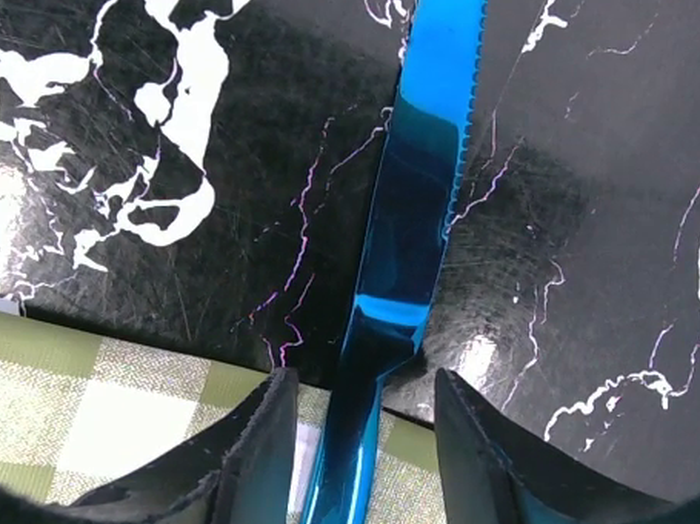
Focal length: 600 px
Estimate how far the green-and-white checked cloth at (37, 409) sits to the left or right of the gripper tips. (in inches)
Left: 2.9 inches
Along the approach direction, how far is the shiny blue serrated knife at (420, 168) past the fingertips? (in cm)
3.8 centimeters
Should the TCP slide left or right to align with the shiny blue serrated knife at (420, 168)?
Right
